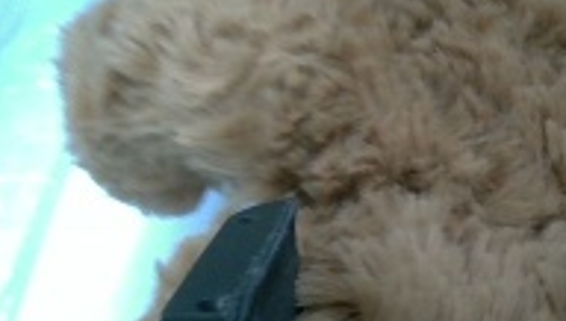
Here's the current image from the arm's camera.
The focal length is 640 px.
**Is pixel (86, 237) nearer to the point the photo was taken from than pixel (511, 78)?
Options: No | Yes**
No

**So how far away from us is pixel (119, 248) in this picture?
Options: 25.0 centimeters | 12.4 centimeters**
25.0 centimeters

**Check: pixel (561, 225) nearer than 6 centimeters to camera?
Options: No | Yes**
No

**Estimate the camera's range to pixel (546, 151).
Options: 19.1 centimeters | 10.8 centimeters**
10.8 centimeters

**How far does the camera sit from pixel (511, 304)?
Options: 9.1 centimeters | 15.0 centimeters**
9.1 centimeters

**Along the viewing direction, how far away is pixel (116, 304)?
Options: 15.0 centimeters | 5.9 centimeters | 24.0 centimeters | 9.4 centimeters**
24.0 centimeters

